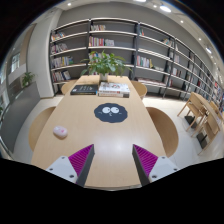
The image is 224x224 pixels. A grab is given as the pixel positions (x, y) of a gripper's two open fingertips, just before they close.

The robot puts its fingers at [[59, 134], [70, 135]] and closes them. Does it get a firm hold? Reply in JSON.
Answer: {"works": false, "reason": "finger_hits_object"}

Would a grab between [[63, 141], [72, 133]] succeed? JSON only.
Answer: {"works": false, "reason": "misses"}

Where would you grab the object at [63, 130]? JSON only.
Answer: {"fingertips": [[57, 138], [66, 127]]}

